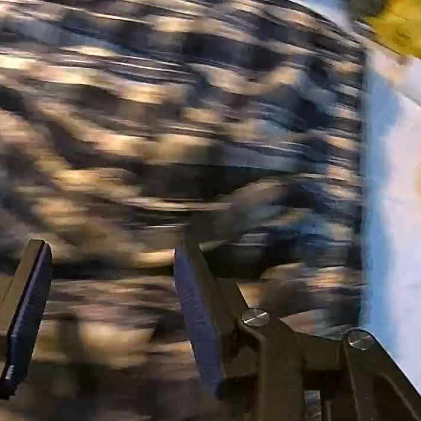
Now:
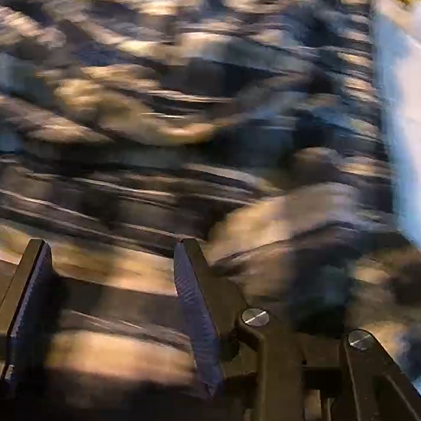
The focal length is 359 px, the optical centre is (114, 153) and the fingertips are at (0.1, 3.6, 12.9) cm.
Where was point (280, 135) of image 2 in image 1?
[255, 252]
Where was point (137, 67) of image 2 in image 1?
[118, 171]
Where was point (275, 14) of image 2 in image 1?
[261, 99]
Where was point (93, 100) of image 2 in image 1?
[73, 223]
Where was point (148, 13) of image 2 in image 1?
[132, 101]
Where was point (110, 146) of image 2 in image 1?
[90, 263]
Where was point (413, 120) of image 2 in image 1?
[398, 199]
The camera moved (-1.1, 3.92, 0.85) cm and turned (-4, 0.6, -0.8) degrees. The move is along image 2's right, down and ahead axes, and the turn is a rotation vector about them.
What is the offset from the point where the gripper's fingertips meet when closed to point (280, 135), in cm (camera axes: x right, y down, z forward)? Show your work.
Same point in image 1: (255, 252)
Lens distortion: too large to triangulate
Estimated depth: about 13.6 cm
Right of the camera: about 6.8 cm
Down from the camera: about -0.7 cm
From the fingertips = (right, down, depth) - fingertips = (6.8, -0.7, 13.6) - (0.1, 3.6, 12.9) = (6.7, -4.3, 0.7) cm
Would the fingertips close on that exact spot? no
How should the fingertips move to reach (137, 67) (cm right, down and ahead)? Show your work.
Same point in image 1: (118, 171)
Lens distortion: small
Without the rotation = (118, 171) rotated by (4, -0.6, 0.8) degrees = (114, 146)
Disparity in y = 146 - 67 = 79 px
Pixels from centre = 146 - 153 = -7 px
Depth = (focal length * move down - pixels from centre * move ahead) / disparity = (359 * 3.92 - (-7) * 0.85) / 79 = (1407.28 - (-5.95)) / 79 = 1413.23 / 79 = 17.9 cm
Right of the camera = (x - centre x) * depth / focal length = (137 - 114) * 17.9 / 359 = 1.1 cm
Down from the camera = (y - centre y) * depth / focal length = (67 - 153) * 17.9 / 359 = -4.3 cm
From the fingertips = (right, down, depth) - fingertips = (1.1, -4.3, 17.9) - (0.1, 3.6, 12.9) = (1.0, -7.9, 5.0) cm
Would the fingertips close on that exact spot? no
